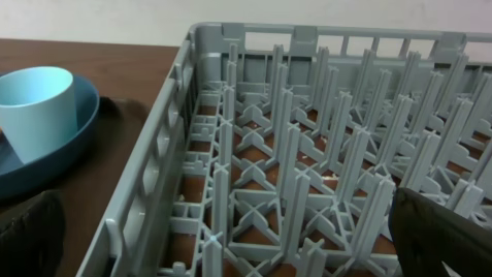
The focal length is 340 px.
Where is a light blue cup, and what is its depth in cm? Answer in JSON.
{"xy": [31, 114], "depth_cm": 28.4}
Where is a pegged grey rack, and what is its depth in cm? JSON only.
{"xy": [290, 131], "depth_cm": 26.3}
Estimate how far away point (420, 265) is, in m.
0.083
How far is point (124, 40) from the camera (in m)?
0.624
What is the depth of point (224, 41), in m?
0.437
